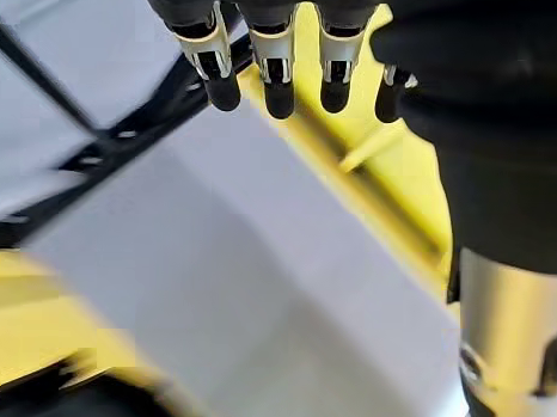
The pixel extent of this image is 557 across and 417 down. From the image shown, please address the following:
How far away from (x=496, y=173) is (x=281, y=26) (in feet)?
0.369

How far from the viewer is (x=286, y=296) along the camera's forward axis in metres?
0.824

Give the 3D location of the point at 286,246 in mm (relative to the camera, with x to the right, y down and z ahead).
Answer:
(19, 88, 848)

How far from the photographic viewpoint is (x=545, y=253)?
2.30 inches

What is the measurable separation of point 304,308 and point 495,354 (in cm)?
78.0

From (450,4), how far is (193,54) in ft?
0.374

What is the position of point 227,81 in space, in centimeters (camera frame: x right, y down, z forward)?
(-2.2, -5.6, 17.0)

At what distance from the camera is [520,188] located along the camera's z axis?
0.180 feet

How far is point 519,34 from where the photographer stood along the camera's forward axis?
0.046m

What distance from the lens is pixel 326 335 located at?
32.56 inches

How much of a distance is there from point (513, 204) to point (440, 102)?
0.065ft

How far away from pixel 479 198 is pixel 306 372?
0.825m

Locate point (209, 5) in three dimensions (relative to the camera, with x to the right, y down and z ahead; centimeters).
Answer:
(-1.8, -5.4, 10.2)

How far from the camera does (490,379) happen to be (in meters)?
0.076

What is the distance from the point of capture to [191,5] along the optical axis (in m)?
0.094

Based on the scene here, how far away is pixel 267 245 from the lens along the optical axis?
840 mm

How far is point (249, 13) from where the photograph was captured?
0.127m

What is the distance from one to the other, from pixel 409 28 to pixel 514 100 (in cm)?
1.9
